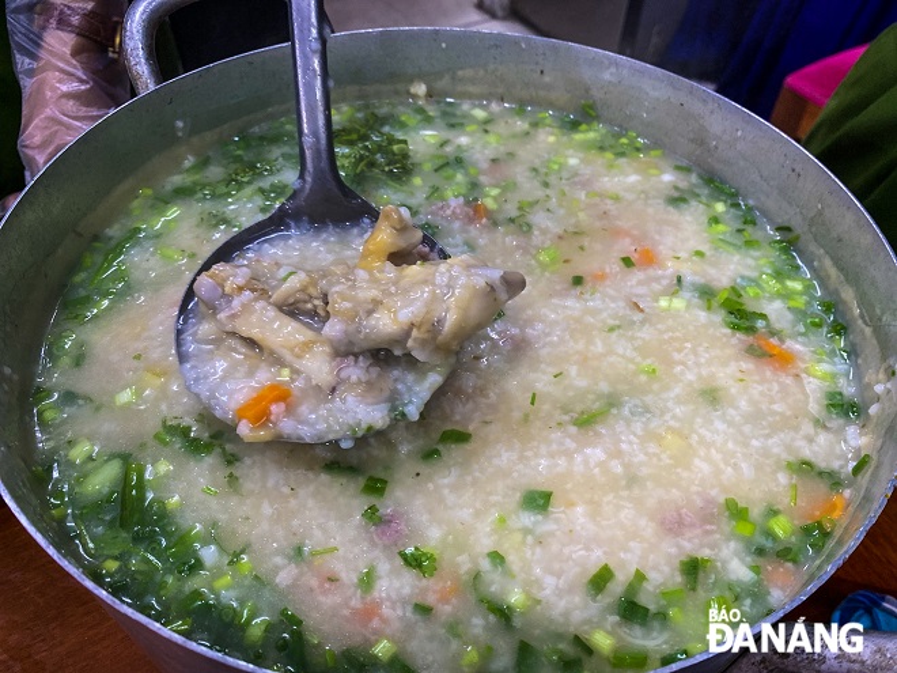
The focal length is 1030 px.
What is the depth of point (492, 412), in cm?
40.4
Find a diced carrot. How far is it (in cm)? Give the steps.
Position in the image: (262, 404)
Opposite edges: (241, 419), (286, 386)
Span in pixels = sqrt((286 - 241)^2 + (419 - 386)^2) = 56 px
Actual span: about 2.0 cm
Depth = focal length * actual span / span in pixels = 1030 * 2.0 / 56 = 36.8 cm
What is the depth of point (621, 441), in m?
0.398
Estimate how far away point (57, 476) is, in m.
0.381
